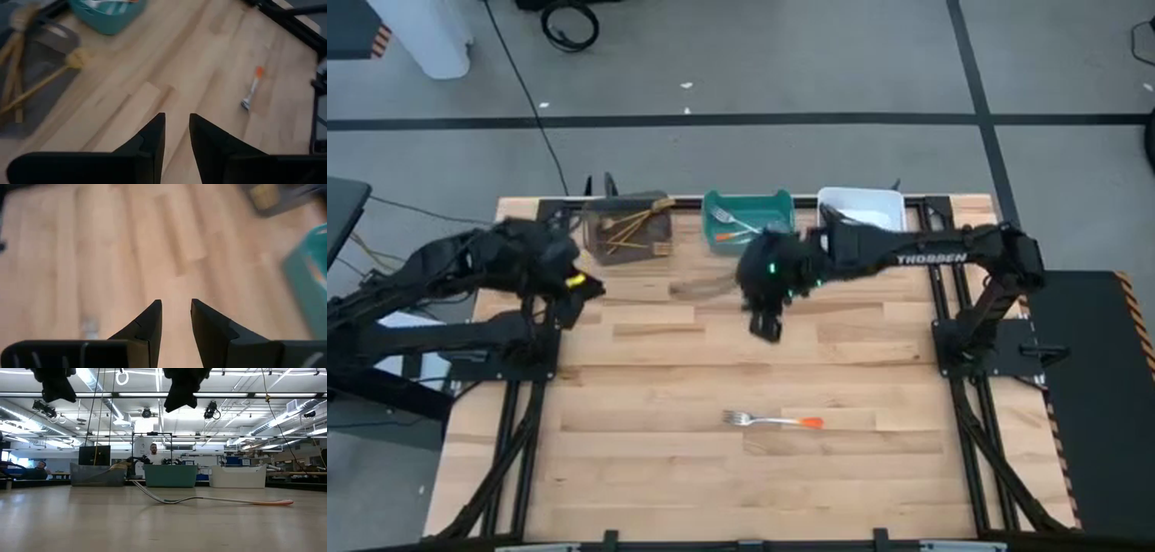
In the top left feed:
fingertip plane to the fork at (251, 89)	35cm
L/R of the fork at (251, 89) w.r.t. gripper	right
